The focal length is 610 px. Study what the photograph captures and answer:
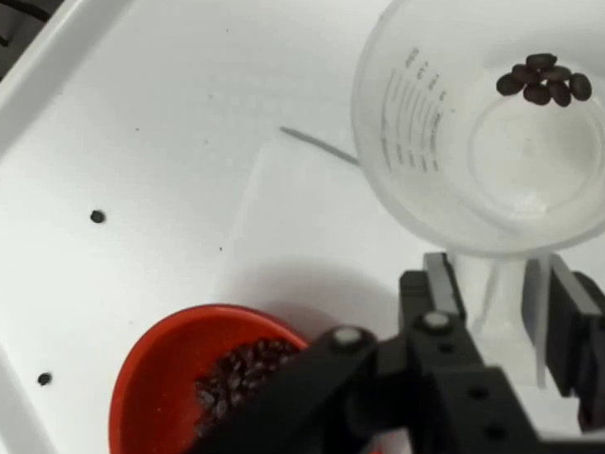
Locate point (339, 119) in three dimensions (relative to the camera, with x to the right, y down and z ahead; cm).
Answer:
(2.0, -5.8, 32.7)

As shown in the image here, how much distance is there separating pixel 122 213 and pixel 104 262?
0.039m

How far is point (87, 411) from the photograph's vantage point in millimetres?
451

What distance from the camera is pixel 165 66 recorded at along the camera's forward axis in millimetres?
380

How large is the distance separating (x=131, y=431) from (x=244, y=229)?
12.7 centimetres

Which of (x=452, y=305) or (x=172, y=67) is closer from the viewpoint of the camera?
(x=452, y=305)

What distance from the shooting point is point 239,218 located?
36.4cm

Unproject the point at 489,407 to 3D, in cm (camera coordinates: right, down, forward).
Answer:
(2.9, 2.9, 9.3)

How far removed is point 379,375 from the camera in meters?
0.117

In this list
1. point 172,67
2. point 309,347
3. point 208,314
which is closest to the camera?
point 309,347

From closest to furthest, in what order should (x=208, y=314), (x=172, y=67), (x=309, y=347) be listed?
(x=309, y=347), (x=208, y=314), (x=172, y=67)

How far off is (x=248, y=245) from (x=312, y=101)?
92 millimetres

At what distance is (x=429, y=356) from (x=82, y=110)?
0.358 metres

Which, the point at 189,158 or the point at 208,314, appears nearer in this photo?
the point at 208,314

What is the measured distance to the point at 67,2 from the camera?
1.244ft

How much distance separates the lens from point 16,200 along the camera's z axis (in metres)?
0.458

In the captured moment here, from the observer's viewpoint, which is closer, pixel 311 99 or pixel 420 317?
pixel 420 317

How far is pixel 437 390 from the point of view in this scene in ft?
0.325

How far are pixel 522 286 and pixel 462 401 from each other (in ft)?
0.252

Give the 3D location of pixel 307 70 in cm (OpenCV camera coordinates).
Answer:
(0.3, -8.5, 33.3)

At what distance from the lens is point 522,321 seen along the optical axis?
16.3 centimetres

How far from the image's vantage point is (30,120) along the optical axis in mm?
434

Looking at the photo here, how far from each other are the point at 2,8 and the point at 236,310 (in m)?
1.516
